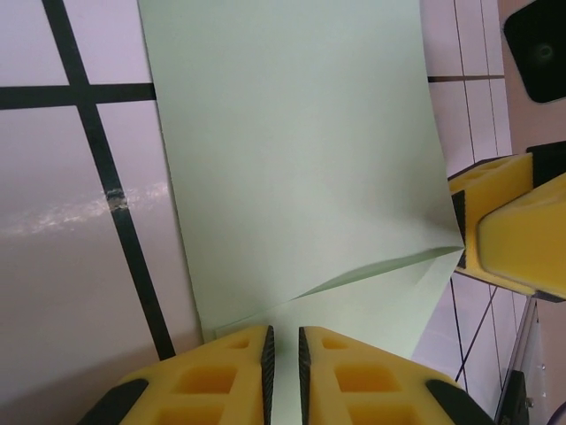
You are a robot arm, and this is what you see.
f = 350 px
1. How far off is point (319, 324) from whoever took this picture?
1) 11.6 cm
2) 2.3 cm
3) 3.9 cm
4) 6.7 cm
1
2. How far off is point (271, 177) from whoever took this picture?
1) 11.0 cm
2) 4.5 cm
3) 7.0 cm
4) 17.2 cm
1
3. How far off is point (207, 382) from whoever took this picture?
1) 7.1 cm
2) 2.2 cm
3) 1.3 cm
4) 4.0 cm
1
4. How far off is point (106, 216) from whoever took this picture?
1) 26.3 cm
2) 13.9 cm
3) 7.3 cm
3
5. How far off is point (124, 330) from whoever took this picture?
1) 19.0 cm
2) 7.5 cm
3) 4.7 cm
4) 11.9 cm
2
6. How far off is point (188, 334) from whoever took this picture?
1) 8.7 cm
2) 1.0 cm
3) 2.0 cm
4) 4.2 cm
1
